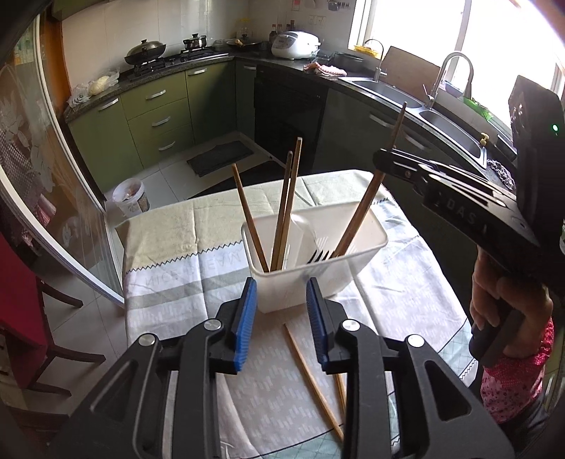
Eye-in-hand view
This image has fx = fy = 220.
I want to know how far the point at (414,201) is from the camera.
Close to 849 millimeters.
Which would the camera see as farther away: the point at (345,352) or the point at (323,289)?
The more distant is the point at (323,289).
Length of the straight line joining the point at (345,352) and the point at (439,88)?
They're about 1463 millimeters apart.
Of the point at (122,361) and the point at (277,322), which is a longer way from the camera?
The point at (277,322) is further away.
